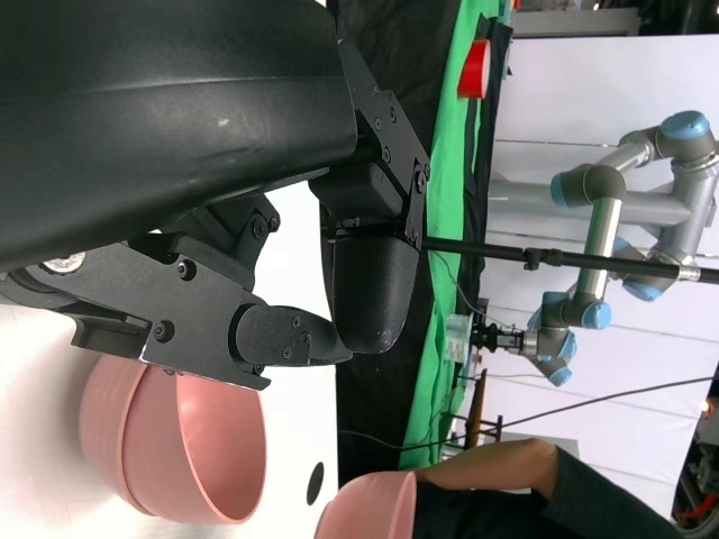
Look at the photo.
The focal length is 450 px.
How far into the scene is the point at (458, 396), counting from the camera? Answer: About 1.35 m.
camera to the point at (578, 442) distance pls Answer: About 1.94 m.
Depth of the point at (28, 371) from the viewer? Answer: About 0.22 m.
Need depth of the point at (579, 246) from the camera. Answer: About 1.85 m.
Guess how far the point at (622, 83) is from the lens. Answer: About 1.61 m.
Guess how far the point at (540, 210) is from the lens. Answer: About 1.58 m.
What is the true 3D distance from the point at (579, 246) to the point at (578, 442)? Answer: About 0.87 m.
